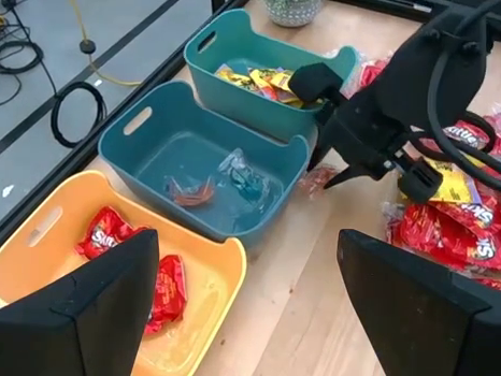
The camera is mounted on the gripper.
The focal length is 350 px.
**If I slice the image with a vertical cut through the gripper, which piece, left or right, would not contain the red crinkled packet at [170, 299]?
(1) left
(2) right**
2

**Of two statements, 'the red crinkled packet at [170, 299] is left of the centre' and 'the red crinkled packet at [170, 299] is right of the centre', which is true, the first or the second?
(1) the first
(2) the second**
1

**Suppose someone pokes the orange bin at [37, 257] so it slides right in the picture; does it go away from the centre or toward the centre of the frame?
(1) toward the centre
(2) away from the centre**
1

